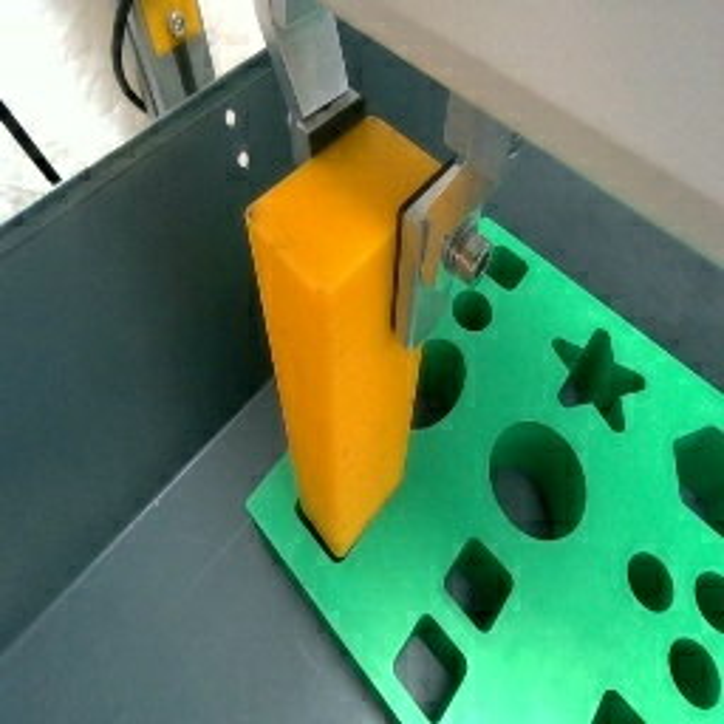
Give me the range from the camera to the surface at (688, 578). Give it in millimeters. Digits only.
220
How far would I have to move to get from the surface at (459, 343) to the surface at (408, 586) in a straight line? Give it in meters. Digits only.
0.118
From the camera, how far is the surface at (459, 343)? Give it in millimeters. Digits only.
281
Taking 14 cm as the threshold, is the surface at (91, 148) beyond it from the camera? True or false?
true
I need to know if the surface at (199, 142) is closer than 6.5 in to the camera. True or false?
false
